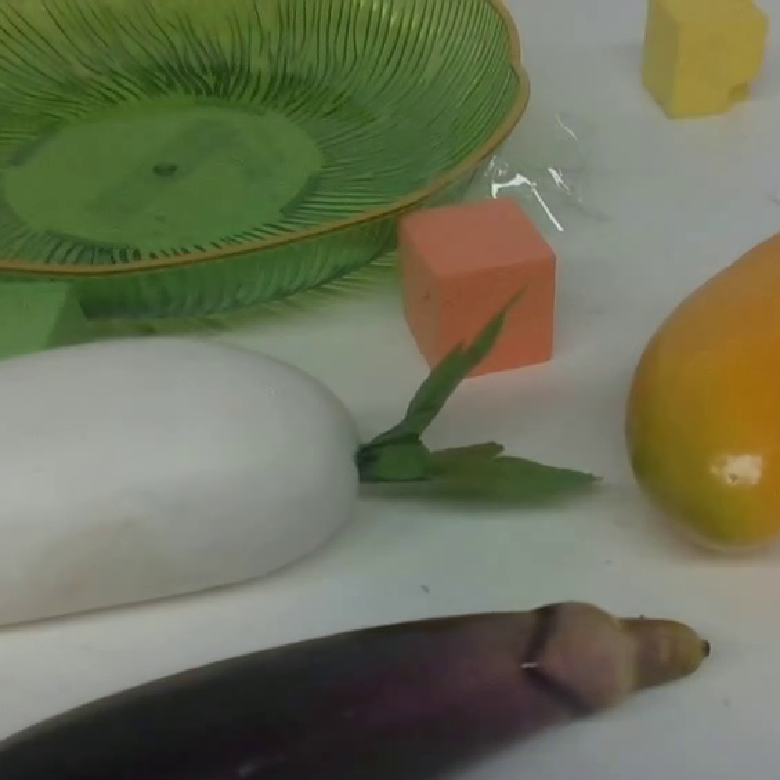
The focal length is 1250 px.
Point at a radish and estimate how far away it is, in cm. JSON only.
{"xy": [118, 472], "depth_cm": 25.8}
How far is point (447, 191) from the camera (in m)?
0.37
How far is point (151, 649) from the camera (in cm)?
28.0
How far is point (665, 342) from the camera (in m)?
0.29
